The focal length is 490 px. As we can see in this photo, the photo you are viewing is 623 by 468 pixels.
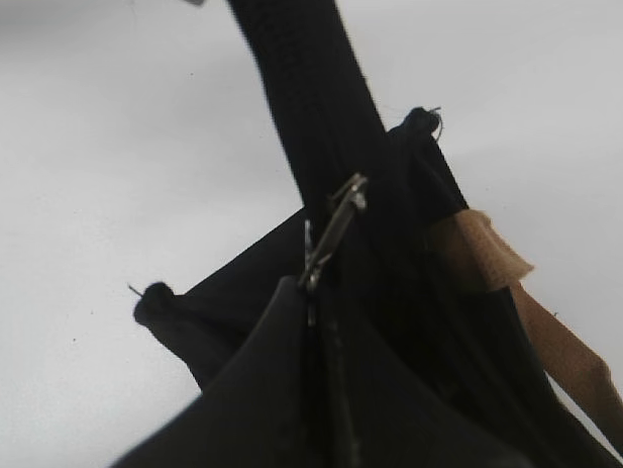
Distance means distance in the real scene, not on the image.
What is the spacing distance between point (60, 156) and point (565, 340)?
1.116ft

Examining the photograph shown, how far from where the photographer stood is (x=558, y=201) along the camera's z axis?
0.344 metres

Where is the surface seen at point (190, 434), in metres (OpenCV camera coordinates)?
(-0.015, 0.025, 0.064)

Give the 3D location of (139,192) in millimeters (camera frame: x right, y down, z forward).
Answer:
(-117, -28, 339)

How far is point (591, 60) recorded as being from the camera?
362 mm

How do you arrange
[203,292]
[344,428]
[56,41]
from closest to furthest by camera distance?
[344,428] → [203,292] → [56,41]

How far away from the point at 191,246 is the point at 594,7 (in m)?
0.346

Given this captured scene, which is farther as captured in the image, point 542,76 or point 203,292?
point 542,76

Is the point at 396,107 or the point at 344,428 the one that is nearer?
the point at 344,428

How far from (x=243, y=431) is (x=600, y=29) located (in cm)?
41.6

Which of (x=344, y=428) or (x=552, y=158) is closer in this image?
(x=344, y=428)

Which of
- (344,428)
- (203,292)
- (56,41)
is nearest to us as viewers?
(344,428)

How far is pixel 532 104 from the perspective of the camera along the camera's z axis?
35.5 centimetres

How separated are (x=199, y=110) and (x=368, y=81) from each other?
12.2cm

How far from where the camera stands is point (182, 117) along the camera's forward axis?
0.348 metres

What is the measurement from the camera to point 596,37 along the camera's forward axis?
0.364m

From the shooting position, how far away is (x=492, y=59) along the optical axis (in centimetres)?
36.0

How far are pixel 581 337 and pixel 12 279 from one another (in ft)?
1.224

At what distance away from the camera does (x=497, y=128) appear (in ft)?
1.153

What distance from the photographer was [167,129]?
0.346m

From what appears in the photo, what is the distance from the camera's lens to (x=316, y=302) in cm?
10.8

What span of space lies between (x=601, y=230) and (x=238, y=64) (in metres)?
0.279

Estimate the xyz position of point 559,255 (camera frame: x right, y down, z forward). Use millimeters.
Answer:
(169, 14, 338)
